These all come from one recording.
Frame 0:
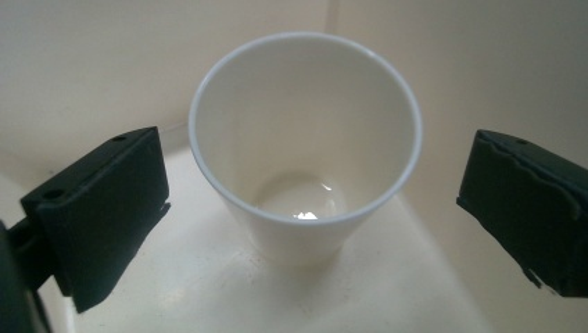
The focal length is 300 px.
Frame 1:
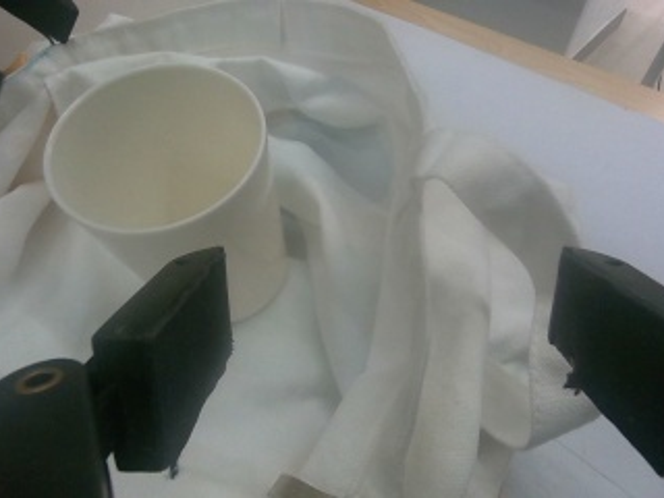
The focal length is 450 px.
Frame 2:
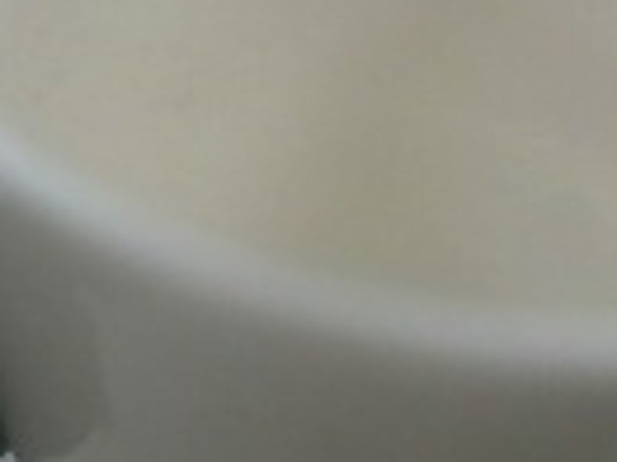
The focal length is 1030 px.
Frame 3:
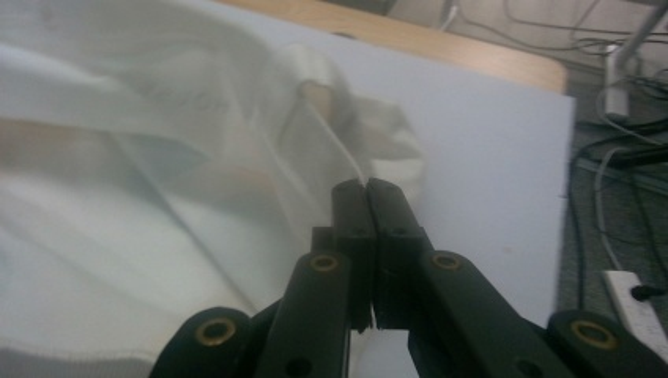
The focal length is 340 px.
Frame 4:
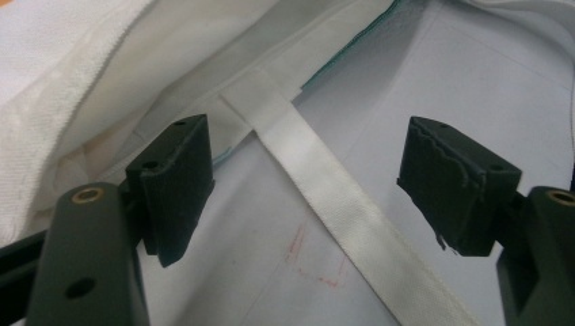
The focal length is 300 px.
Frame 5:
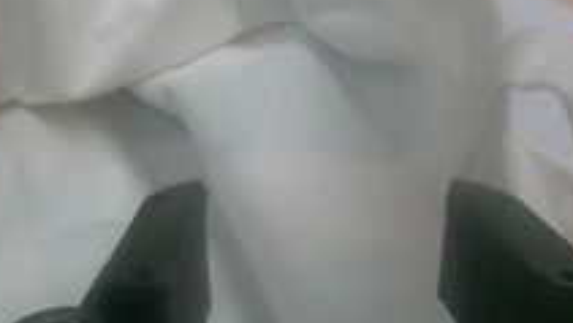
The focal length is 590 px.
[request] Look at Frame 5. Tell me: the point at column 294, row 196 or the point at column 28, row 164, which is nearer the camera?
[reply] the point at column 294, row 196
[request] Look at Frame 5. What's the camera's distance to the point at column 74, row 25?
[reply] about 23.2 centimeters
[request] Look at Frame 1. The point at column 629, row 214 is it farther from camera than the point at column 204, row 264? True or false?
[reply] true
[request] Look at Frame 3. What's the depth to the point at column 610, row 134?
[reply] about 124.5 centimeters
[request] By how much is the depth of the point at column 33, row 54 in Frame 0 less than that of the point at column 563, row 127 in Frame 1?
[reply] 20.1 centimeters
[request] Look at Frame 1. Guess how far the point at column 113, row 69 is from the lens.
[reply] about 24.3 centimeters
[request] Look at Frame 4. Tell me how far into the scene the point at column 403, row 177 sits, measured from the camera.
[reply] about 10.8 centimeters
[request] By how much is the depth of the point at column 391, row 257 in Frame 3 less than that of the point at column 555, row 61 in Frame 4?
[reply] 12.2 centimeters
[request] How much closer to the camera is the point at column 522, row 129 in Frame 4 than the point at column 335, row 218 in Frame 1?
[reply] 5.3 centimeters
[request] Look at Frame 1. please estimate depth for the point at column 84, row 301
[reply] about 23.3 centimeters
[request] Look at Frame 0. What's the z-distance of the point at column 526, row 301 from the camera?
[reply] about 13.4 centimeters
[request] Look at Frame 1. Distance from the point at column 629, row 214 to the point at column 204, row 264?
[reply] about 29.6 centimeters
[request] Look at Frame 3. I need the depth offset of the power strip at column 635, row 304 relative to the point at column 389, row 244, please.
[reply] about 76.6 centimeters
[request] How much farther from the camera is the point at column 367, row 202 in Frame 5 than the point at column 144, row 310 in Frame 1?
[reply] 12.4 centimeters
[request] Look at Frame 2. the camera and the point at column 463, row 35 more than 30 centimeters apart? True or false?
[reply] false
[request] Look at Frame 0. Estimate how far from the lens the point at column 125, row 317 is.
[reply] about 15.8 centimeters
